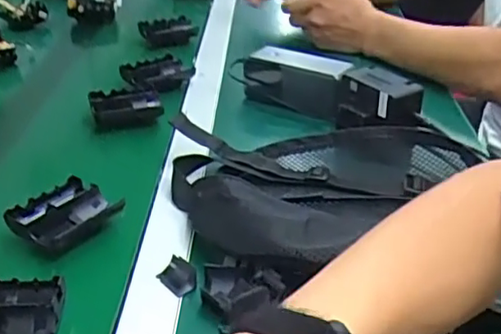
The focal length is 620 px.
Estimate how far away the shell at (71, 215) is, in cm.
54.3
